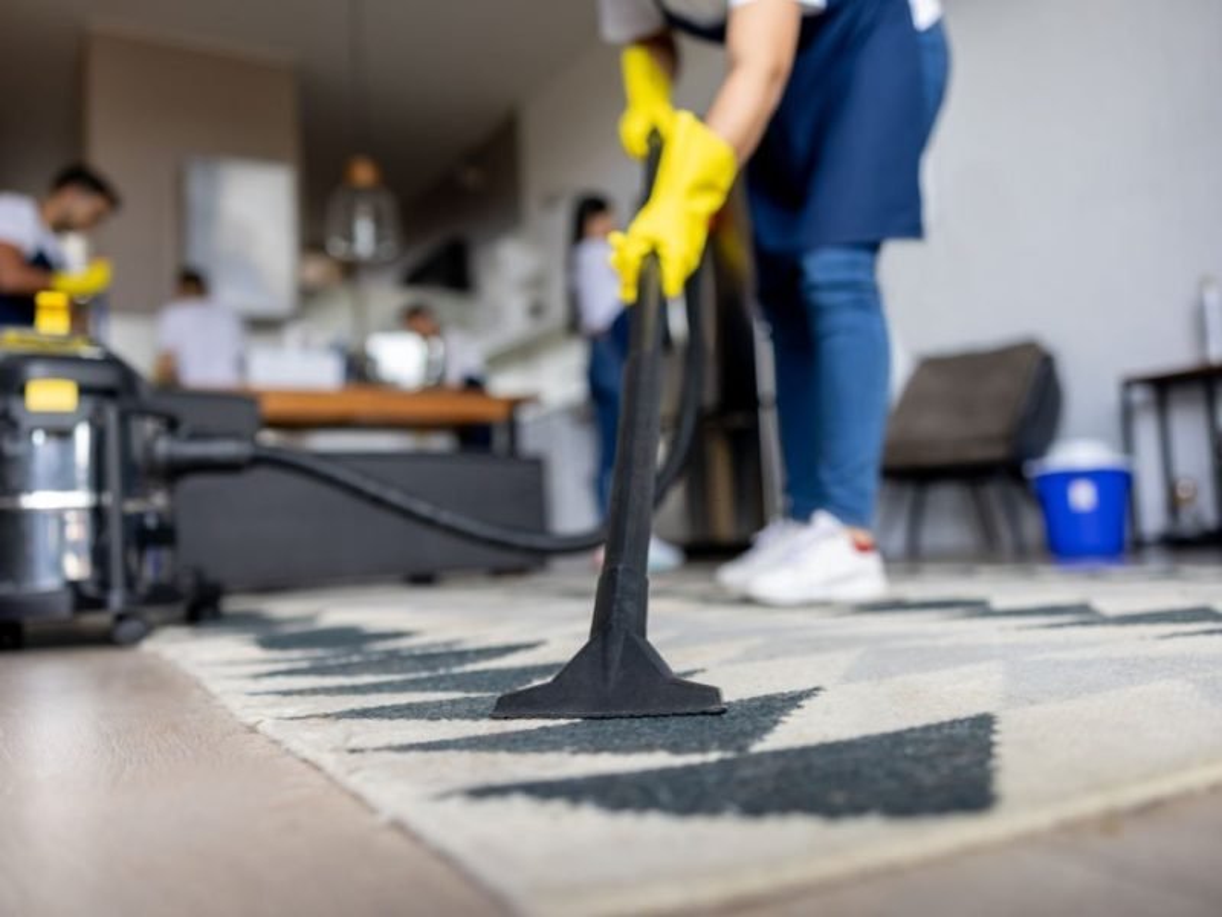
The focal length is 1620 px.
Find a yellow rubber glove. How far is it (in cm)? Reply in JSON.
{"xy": [677, 208], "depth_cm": 216.1}
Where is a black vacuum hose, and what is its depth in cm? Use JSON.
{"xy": [452, 520], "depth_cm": 258.5}
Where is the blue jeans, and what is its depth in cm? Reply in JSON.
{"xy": [836, 358], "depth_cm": 281.4}
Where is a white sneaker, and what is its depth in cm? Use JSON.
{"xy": [821, 569], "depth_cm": 272.1}
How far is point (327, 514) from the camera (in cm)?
416.0
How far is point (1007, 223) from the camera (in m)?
5.759
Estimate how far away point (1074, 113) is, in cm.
546.7
